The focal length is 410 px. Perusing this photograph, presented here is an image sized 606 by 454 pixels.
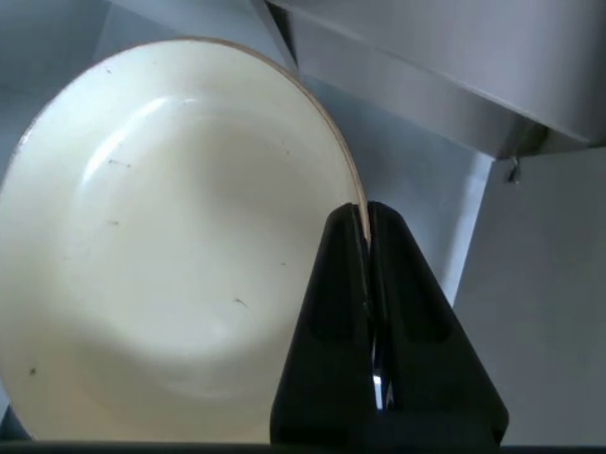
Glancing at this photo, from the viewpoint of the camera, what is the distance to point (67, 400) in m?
0.23

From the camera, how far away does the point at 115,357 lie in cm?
24.8

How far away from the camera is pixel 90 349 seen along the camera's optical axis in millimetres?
249

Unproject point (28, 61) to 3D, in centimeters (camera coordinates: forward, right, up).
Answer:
(74.7, -47.9, 29.1)

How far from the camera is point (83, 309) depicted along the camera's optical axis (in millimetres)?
257

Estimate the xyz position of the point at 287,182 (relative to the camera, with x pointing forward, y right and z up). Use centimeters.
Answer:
(23.1, -0.9, 2.5)

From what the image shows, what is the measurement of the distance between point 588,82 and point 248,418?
45.5 centimetres

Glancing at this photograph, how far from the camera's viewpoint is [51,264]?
258mm

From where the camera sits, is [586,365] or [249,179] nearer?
[249,179]

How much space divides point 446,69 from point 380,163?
426mm

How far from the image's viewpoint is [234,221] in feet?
0.80

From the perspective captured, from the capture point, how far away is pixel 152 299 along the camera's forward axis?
0.25m

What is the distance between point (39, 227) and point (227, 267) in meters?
0.12

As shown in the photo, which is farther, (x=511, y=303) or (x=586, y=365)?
(x=511, y=303)

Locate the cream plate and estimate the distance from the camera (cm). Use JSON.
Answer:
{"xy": [171, 215], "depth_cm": 25.3}

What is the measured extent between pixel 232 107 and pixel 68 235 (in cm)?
13.0

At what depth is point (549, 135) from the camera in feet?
1.84

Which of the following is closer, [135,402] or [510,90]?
[135,402]
